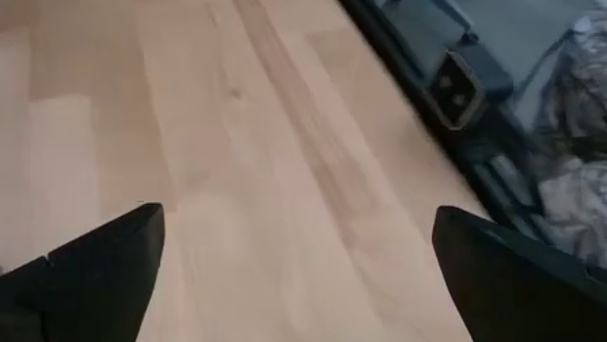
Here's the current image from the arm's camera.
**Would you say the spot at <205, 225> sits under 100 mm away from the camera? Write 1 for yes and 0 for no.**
0

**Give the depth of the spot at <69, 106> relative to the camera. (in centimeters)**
Maybe 33 cm.

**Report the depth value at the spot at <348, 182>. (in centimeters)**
Somewhere near 32 cm.

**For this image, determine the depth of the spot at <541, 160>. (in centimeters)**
30 cm from the camera.

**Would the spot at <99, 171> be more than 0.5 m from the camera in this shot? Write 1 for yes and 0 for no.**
0

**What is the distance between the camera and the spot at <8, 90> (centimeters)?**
Depth: 34 cm.

